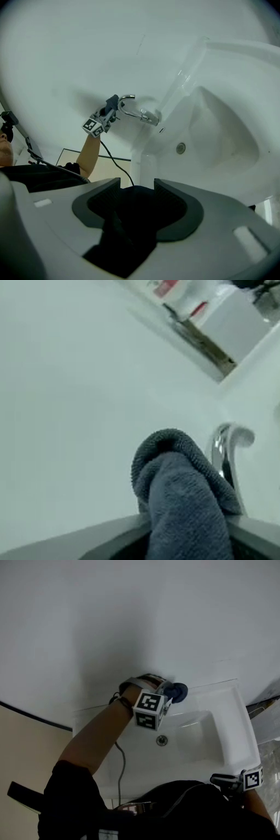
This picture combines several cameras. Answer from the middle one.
Input: Estimate the camera's range to the surface at <122, 330>.
Output: 586mm.
Input: What's the straight distance from the surface at <122, 330> over to the surface at <60, 434>?
Output: 498mm.
Input: Work out how far the surface at <34, 395> is from the camera's viewpoint.
Output: 204mm.
Input: Distance of the surface at <60, 434> from the lens?
Output: 191mm.
Input: The surface at <42, 394> — depth?
Output: 213mm.
